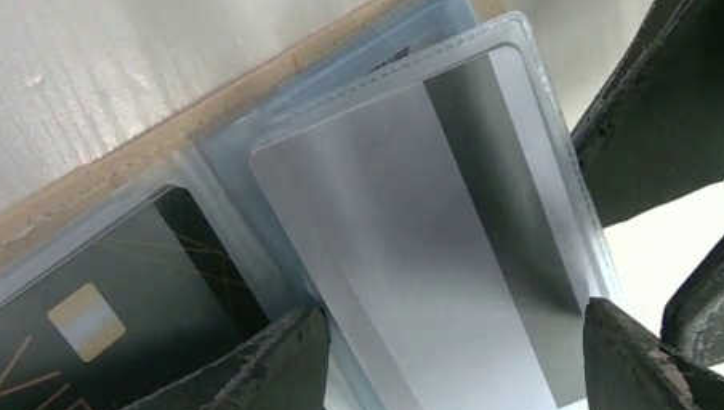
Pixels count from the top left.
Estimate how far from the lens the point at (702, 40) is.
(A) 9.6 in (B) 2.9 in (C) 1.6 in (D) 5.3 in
(D)
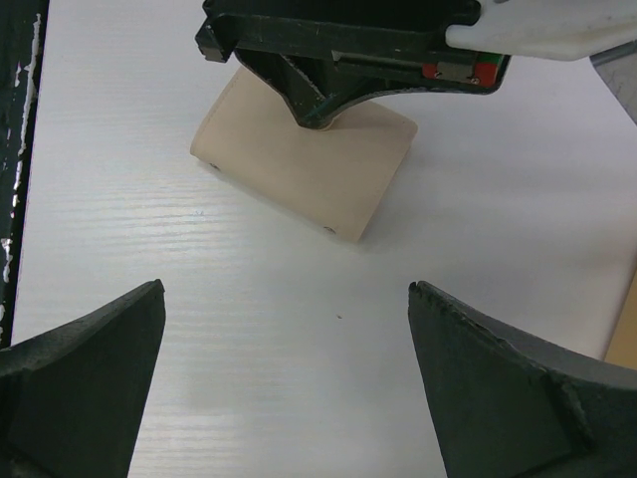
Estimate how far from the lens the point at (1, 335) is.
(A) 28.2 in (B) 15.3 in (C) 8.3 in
(C)
